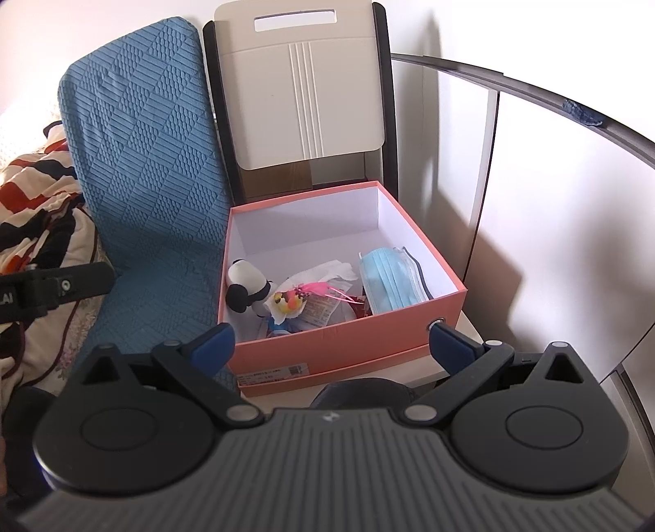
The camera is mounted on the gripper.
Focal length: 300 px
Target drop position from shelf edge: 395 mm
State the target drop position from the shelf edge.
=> The target drop position is 395 mm from the shelf edge.
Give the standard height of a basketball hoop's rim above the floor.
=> About 3.05 metres (10 feet)
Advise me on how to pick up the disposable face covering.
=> Pinch it lightly by an edge or an ear loop so it doesn't crease or tear.
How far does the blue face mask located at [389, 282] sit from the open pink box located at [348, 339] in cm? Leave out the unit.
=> 16
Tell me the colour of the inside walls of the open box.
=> The inside walls of the box are white.
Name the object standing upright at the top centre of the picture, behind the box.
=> It is the beige plastic backrest of a chair, with a slot near its top.
